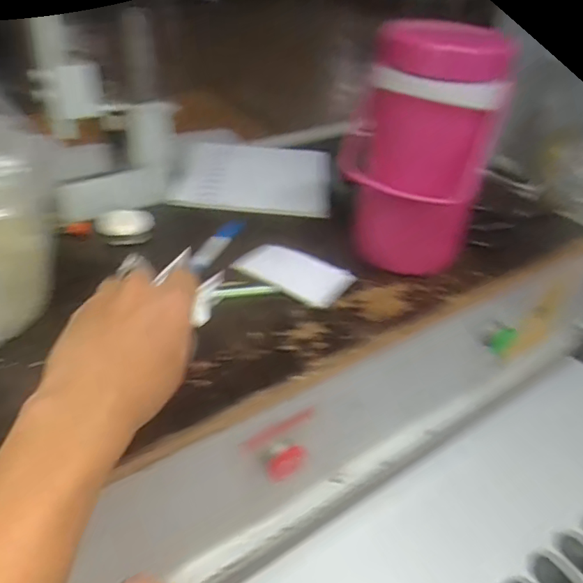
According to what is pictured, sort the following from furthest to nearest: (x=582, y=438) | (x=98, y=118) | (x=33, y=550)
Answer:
(x=582, y=438) → (x=98, y=118) → (x=33, y=550)

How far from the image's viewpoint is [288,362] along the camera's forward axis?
46.7 centimetres

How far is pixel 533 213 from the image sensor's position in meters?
0.745

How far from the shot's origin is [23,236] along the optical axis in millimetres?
430

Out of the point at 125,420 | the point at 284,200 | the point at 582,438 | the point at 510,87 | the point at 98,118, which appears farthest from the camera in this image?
the point at 582,438

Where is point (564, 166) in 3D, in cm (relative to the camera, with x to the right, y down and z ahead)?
(39.0, -17.9, 77.4)

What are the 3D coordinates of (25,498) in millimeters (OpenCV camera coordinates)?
(-115, 90, 235)

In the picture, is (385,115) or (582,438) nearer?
(385,115)

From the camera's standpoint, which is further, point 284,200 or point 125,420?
point 284,200

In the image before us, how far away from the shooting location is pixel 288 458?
19.76 inches

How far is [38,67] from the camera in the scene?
0.531m

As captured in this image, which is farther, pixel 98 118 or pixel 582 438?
pixel 582 438

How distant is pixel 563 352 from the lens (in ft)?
2.992

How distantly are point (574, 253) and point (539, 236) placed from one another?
3.23 inches

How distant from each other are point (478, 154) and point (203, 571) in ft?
1.586

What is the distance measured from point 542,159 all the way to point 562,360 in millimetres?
340

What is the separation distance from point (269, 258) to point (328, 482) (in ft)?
0.869

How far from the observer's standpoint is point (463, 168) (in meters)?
0.504

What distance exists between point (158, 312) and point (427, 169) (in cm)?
33.0

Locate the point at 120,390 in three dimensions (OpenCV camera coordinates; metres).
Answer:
(-0.093, 0.054, 0.296)

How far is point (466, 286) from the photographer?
61.8 centimetres

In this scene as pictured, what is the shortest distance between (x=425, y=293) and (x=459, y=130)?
0.542 ft

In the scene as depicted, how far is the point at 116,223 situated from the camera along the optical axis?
0.595 m
